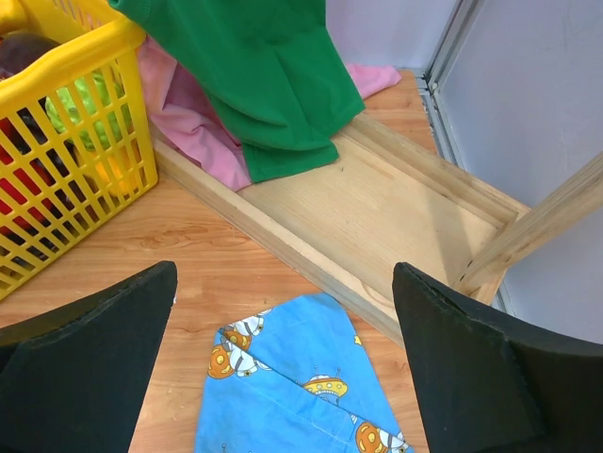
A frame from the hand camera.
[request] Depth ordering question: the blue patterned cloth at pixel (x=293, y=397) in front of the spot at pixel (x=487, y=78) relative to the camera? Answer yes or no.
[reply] yes
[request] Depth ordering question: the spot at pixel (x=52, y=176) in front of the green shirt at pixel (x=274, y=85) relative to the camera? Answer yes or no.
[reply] yes
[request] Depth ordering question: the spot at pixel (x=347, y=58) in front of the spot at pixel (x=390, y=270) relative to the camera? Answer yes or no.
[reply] no
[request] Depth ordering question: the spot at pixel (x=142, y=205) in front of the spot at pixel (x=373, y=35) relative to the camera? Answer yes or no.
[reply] yes
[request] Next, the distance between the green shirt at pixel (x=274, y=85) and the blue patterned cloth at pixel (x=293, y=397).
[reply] 0.374 m
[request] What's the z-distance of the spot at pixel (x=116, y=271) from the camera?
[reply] 0.436 m
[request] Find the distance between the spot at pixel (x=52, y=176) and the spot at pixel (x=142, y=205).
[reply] 0.146 m
